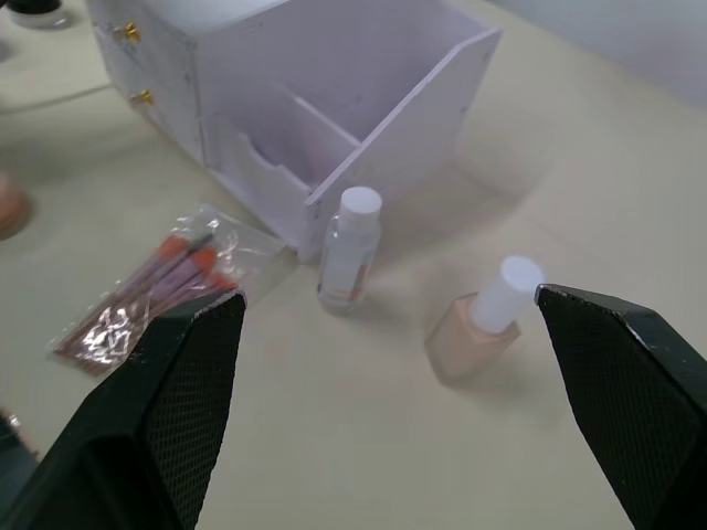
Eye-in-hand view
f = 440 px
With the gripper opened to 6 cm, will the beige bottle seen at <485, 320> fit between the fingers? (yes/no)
yes
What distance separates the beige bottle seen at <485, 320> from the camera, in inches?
about 9.5 in
